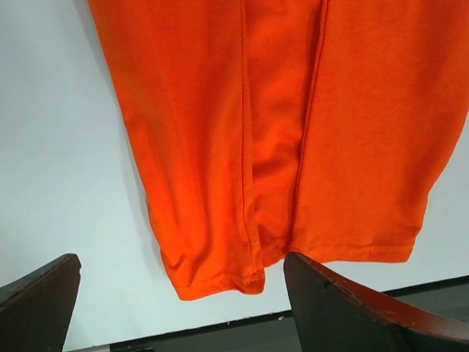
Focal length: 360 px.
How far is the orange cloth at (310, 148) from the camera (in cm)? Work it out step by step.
Physical size ≈ 22.3 cm
Edges: (133, 148), (453, 148)
Size in the image = 453 - 133 = 320 px
Distance from the camera = focal length × physical size / size in the image = 360 × 22.3 / 320 = 25.1 cm
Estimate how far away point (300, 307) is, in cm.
13.1
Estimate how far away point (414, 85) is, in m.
0.22
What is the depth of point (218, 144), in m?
0.23
